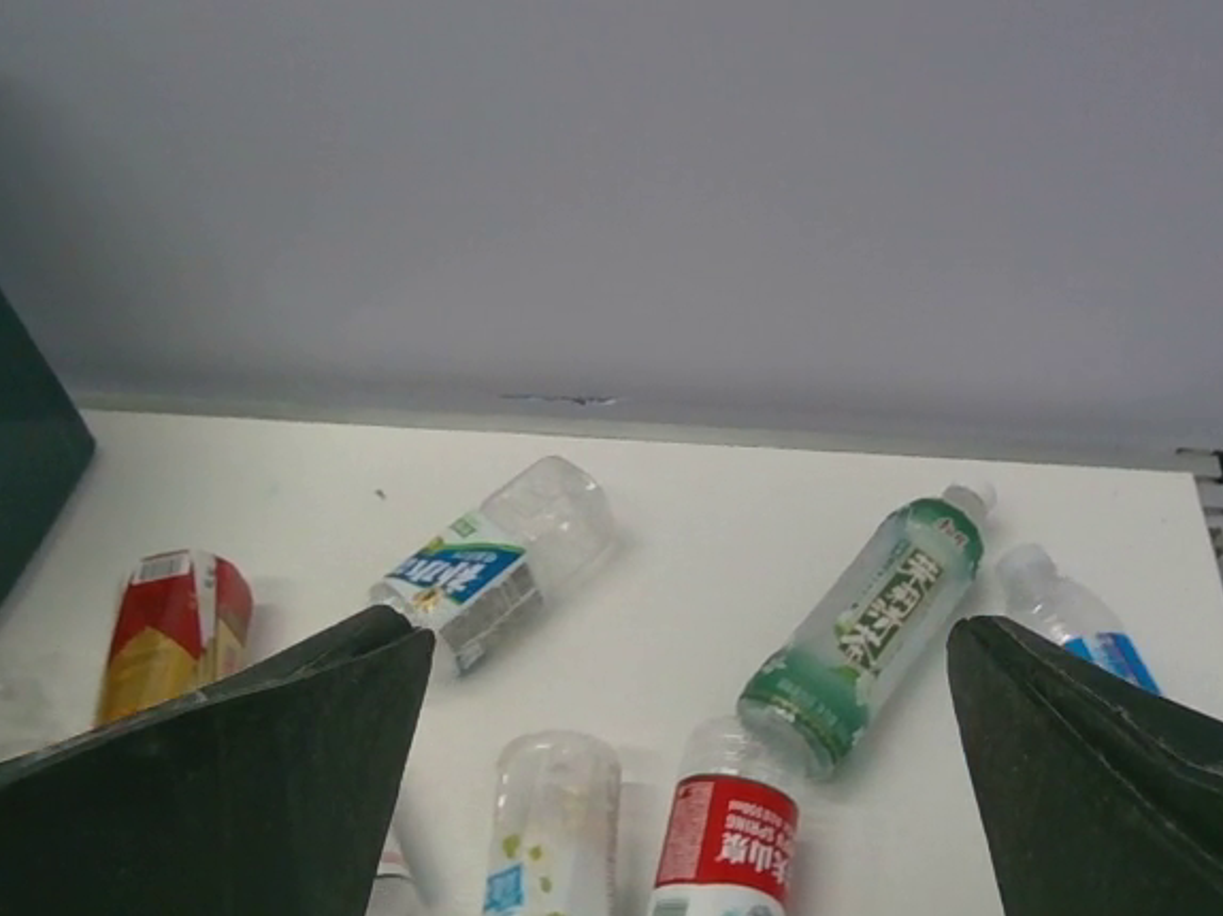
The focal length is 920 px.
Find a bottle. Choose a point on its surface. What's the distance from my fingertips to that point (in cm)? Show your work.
Where the fingertips would meet: at (684, 620), depth ≈ 14.9 cm
Bottle: at (823, 682), depth ≈ 47.0 cm
Forward = object depth - fingertip depth = 47.0 - 14.9 = 32.1 cm
Right of the fingertips ≈ 6.5 cm
Down from the fingertips ≈ 7.1 cm
Distance = √(forward² + right² + down²) = √(32.1² + 6.5² + 7.1²) = 33.5 cm
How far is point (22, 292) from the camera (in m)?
0.734
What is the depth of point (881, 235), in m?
0.581
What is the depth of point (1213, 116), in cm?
49.1
